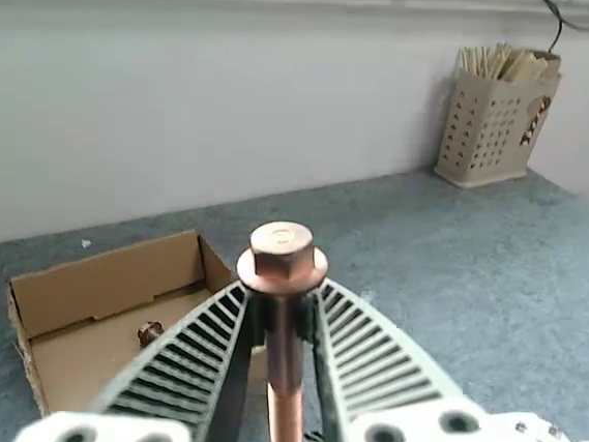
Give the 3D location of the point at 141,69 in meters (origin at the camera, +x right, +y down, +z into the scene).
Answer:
(-0.149, -0.147, 0.455)

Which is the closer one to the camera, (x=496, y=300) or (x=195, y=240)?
(x=195, y=240)

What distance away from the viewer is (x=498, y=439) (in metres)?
0.073

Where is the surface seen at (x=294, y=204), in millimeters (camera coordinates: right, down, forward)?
(0, -21, 590)

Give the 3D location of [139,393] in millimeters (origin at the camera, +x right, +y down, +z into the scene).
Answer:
(-28, 31, 86)

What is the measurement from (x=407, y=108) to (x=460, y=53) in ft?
0.335

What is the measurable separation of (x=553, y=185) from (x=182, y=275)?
579 millimetres

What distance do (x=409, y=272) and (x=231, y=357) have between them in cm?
41.4

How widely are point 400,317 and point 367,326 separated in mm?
342

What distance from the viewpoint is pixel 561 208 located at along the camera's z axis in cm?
64.7

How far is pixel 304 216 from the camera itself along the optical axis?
0.565 metres

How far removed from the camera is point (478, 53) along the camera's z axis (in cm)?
62.5

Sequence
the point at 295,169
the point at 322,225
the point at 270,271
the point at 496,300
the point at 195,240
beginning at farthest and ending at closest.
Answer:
1. the point at 295,169
2. the point at 322,225
3. the point at 496,300
4. the point at 195,240
5. the point at 270,271

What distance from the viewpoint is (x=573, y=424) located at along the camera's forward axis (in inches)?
13.71

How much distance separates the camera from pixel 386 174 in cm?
69.1

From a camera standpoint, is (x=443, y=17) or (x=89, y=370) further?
(x=443, y=17)

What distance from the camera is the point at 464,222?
0.592 meters

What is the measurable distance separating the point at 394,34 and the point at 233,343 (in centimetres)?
55.3

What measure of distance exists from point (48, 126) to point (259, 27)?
23.1cm

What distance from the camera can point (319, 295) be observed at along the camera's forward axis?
0.384 ft

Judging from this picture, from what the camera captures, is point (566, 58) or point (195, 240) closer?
point (195, 240)

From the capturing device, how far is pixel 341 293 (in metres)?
0.117

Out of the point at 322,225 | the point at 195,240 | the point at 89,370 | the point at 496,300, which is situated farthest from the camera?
the point at 322,225
